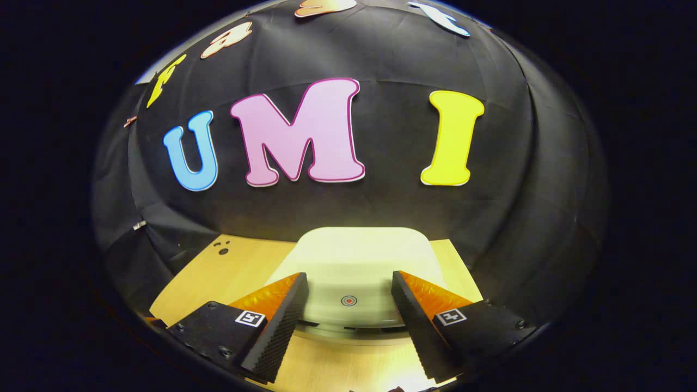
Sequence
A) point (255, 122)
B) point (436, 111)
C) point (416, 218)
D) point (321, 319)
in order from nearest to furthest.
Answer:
point (321, 319) < point (436, 111) < point (255, 122) < point (416, 218)

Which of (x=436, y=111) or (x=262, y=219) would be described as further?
(x=262, y=219)

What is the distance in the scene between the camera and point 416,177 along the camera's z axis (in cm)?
43.5

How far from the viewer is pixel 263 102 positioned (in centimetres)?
33.3

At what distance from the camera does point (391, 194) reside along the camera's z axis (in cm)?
47.2

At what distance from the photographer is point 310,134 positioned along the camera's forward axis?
1.254 feet

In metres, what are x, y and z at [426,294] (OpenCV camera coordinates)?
(0.054, 0.073, 0.097)

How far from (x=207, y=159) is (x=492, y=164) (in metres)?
0.893

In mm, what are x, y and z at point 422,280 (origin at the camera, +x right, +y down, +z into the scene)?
(61, 73, 120)

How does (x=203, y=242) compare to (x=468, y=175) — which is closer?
(x=468, y=175)

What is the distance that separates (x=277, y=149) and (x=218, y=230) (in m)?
0.662

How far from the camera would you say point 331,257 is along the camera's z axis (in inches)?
8.70

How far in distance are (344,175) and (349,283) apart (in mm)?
326

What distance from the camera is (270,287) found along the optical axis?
0.355ft

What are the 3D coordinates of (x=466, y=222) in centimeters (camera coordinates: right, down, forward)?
(42.3, 8.6, 51.8)

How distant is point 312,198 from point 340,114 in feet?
0.913

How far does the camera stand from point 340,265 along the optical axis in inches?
8.00

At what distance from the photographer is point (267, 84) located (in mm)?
307

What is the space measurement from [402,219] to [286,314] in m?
0.497

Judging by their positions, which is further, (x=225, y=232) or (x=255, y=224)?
(x=225, y=232)

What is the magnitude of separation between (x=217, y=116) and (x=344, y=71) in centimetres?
39.0

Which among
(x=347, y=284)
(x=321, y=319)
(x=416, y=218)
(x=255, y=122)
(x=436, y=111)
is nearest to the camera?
(x=321, y=319)

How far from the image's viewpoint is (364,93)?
31.9 cm
